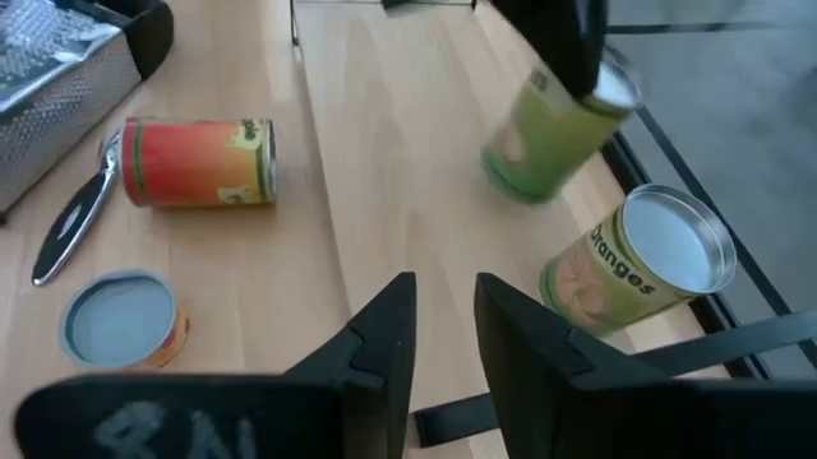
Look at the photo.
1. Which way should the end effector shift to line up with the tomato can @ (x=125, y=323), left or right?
Easy: left.
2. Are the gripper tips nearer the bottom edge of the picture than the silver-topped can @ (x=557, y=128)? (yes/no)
Yes.
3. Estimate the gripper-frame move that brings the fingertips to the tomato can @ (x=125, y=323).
The fingertips will meet the tomato can @ (x=125, y=323) after a gripper-frame move of 19.0 centimetres to the left, 9.2 centimetres down and 13.0 centimetres forward.
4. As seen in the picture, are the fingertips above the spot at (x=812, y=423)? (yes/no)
Yes.
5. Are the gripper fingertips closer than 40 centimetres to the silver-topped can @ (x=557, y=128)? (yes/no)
yes
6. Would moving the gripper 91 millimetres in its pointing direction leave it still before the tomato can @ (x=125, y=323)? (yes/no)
yes
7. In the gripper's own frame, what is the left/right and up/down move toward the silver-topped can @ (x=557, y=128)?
The gripper should go 8.2 centimetres to the right and 2.4 centimetres up.
